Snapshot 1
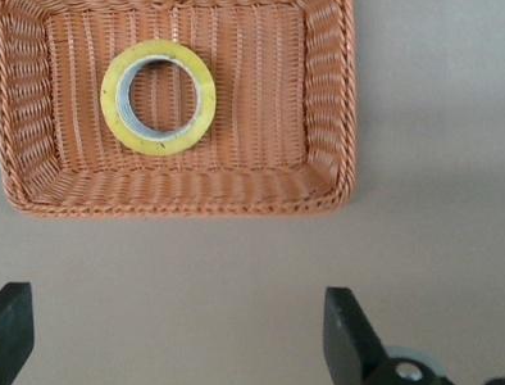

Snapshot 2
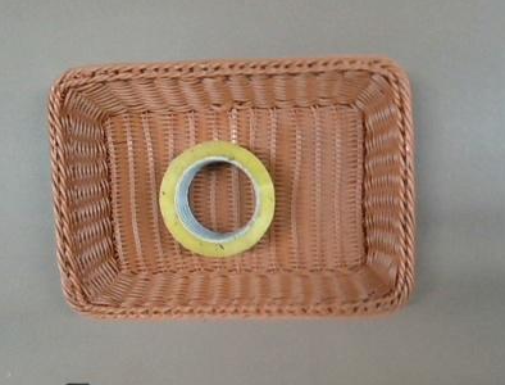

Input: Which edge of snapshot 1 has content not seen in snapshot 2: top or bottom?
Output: Bottom.
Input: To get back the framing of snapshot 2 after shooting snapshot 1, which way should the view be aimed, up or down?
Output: Up.
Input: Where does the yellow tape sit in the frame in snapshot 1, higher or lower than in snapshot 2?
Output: Higher.
